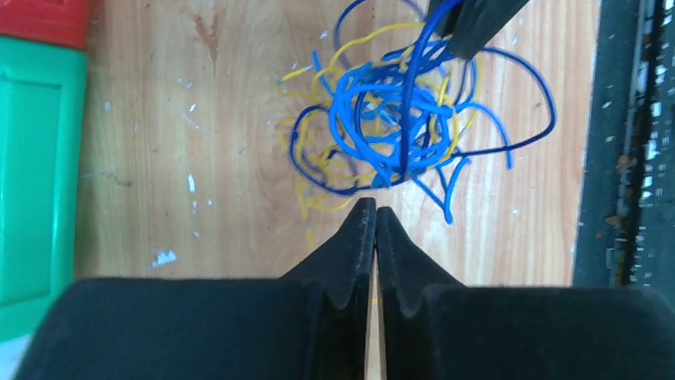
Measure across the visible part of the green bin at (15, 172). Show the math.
True size ≈ 11.8 cm
Edge pixels: (16, 40), (16, 336)
Size in the image = 336 - 40 = 296 px
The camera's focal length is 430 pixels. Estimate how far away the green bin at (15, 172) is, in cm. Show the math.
Distance = focal length * true size / size in the image = 430 * 11.8 / 296 = 17.1 cm
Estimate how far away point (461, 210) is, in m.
0.236
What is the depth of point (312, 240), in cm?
22.9
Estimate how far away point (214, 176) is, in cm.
21.9
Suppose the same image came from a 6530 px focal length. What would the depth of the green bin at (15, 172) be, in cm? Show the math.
Distance = focal length * true size / size in the image = 6530 * 11.8 / 296 = 260.3 cm
